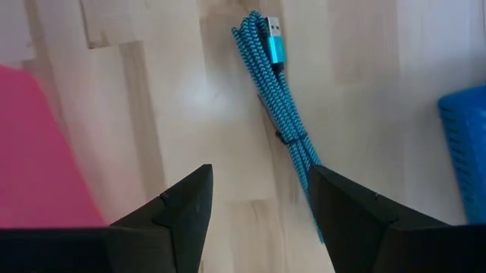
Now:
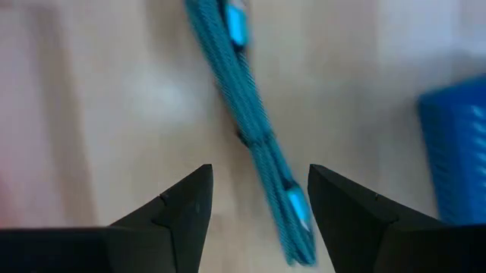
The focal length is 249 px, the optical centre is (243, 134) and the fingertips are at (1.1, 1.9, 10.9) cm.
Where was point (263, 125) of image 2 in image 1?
[298, 126]
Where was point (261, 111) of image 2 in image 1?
[295, 115]
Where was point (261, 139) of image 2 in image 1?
[296, 138]
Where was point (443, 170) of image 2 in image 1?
[464, 164]
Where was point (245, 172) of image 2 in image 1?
[283, 165]
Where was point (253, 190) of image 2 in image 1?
[290, 181]
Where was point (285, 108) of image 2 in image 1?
[319, 112]
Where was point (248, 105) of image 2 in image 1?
[285, 111]
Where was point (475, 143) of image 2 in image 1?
[484, 142]
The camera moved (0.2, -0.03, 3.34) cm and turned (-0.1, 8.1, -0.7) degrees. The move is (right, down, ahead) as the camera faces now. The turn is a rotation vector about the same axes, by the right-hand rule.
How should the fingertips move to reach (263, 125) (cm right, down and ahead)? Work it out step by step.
Same point in image 1: (298, 126)
Lens distortion: small
With the camera's turn undone = (298, 126) rotated by (0.1, -8.1, 0.7) degrees = (262, 126)
Disparity in x = 262 - 263 = -1 px, too small to triangulate
Depth by eye ≈ 13.5 cm
Right of the camera = (x - centre x) * depth / focal length = (263 - 243) * 13.5 / 249 = 1.1 cm
Down from the camera = (y - centre y) * depth / focal length = (125 - 134) * 13.5 / 249 = -0.5 cm
Offset = (right, down, depth) - fingertips = (1.1, -0.5, 13.5) - (1.1, 1.9, 10.9) = (0.0, -2.4, 2.6) cm
Would the fingertips close on that exact spot? no
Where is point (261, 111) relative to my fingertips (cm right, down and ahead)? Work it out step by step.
Same point in image 1: (295, 115)
Lens distortion: small
With the camera's turn undone = (295, 115) rotated by (0.1, -8.1, 0.7) degrees = (259, 115)
Disparity in y = 115 - 111 = 4 px, too small to triangulate
Depth by eye ≈ 13.5 cm
Right of the camera = (x - centre x) * depth / focal length = (261 - 243) * 13.5 / 249 = 1.0 cm
Down from the camera = (y - centre y) * depth / focal length = (111 - 134) * 13.5 / 249 = -1.2 cm
Offset = (right, down, depth) - fingertips = (1.0, -1.2, 13.5) - (1.1, 1.9, 10.9) = (-0.1, -3.1, 2.6) cm
Would the fingertips close on that exact spot? no
